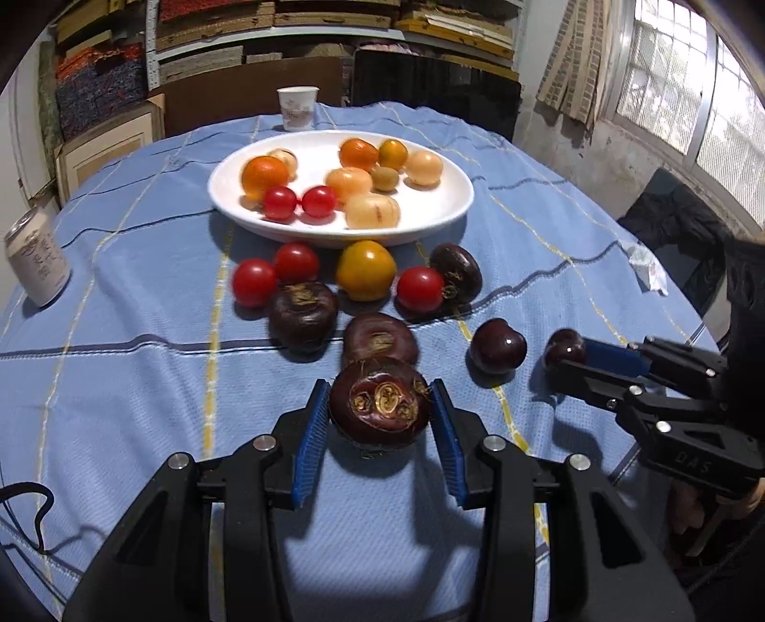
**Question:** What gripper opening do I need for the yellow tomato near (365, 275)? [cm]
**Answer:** Something like 3.5 centimetres.

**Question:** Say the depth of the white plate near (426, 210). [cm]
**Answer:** It's roughly 26.7 centimetres from the lens.

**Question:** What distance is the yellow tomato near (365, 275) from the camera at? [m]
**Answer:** That's 0.172 metres.

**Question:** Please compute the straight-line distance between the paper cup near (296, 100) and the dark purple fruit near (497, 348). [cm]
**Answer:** The distance is about 51.3 centimetres.

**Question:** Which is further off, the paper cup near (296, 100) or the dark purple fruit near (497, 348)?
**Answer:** My answer is the paper cup.

